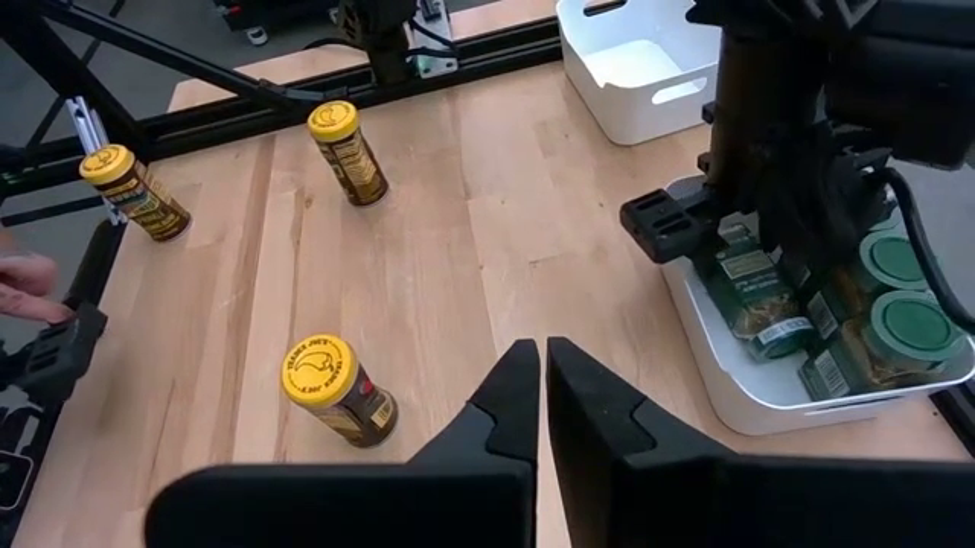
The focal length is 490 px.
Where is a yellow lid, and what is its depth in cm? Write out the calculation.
Pixel: (320, 367)
Edge pixels: (282, 370), (357, 370)
Apparent span = 357 - 282 = 75 px
True span ~ 5.1 cm
Depth = focal length * true span / apparent span = 490 * 5.1 / 75 = 33.3 cm
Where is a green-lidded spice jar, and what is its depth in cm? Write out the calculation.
Pixel: (750, 291)
Edge pixels: (723, 249), (788, 354)
Apparent span = sqrt((788 - 723)**2 + (354 - 249)**2) = 123 px
True span ~ 8.6 cm
Depth = focal length * true span / apparent span = 490 * 8.6 / 123 = 34.3 cm
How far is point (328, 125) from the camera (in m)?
0.470
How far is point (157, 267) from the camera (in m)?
0.552
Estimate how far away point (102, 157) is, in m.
0.496
